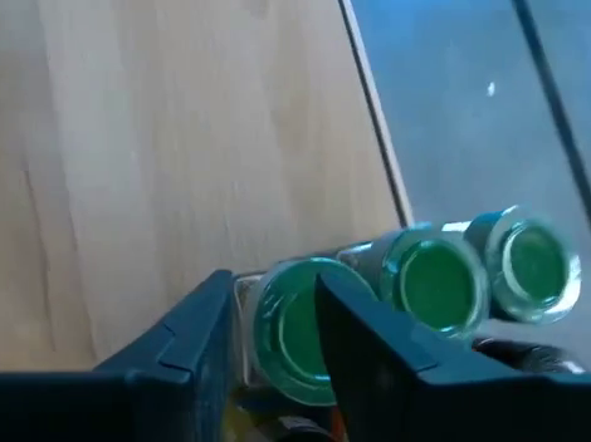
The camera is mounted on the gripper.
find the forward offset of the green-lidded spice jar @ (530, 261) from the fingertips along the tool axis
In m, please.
0.037
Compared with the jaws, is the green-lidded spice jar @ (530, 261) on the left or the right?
right
